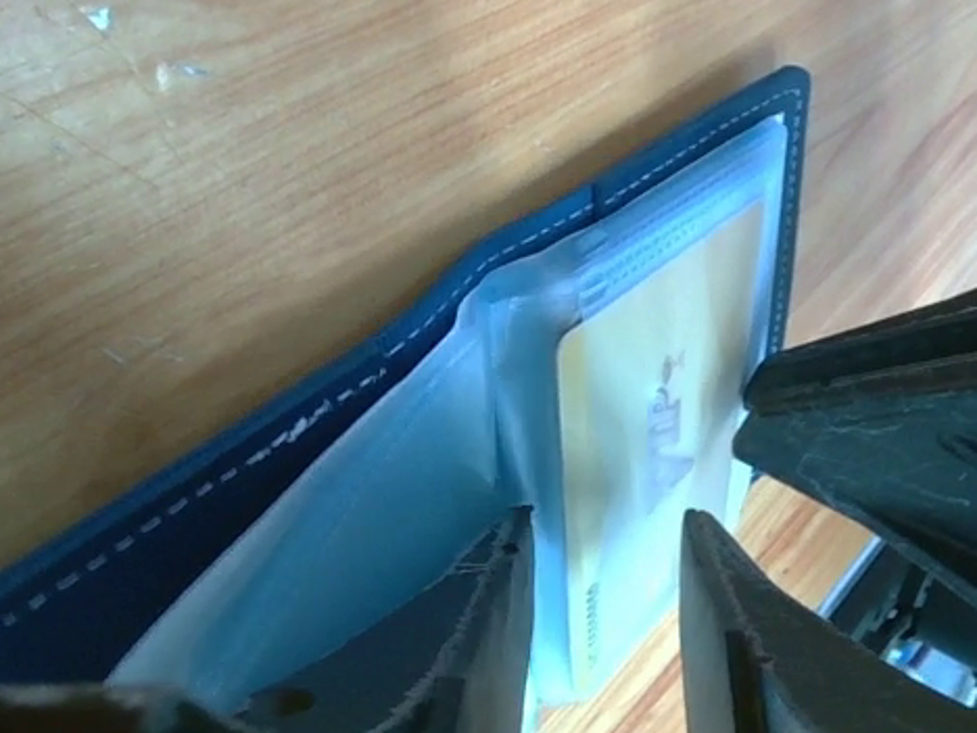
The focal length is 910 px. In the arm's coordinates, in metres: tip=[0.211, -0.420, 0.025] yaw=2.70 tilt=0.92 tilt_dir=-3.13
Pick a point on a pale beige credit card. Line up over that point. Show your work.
Pale beige credit card: pixel (660, 351)
Going straight down, the gripper lands at: (584, 512)
Error right in the picture ~ 0.018 m
Error up in the picture ~ 0.024 m
Picture right, in the arm's axes = (cos(yaw), sin(yaw)) = (cos(2.70), sin(2.70)) = (-0.904, 0.427)
Picture up, in the arm's axes = (-sin(yaw), cos(yaw)) = (-0.427, -0.904)
Move = error right * picture right + error up * picture up = 0.018 * (-0.904, 0.427) + 0.024 * (-0.427, -0.904) = (-0.027, -0.014) m
Goal = tip + move = (0.211, -0.420) + (-0.027, -0.014) = (0.184, -0.434) m
Distance to move = sqrt((-0.027)**2 + (-0.014)**2) = 0.030 m
Lined up before the move (within 0.02 m)? 0.030 >= 0.02, so no
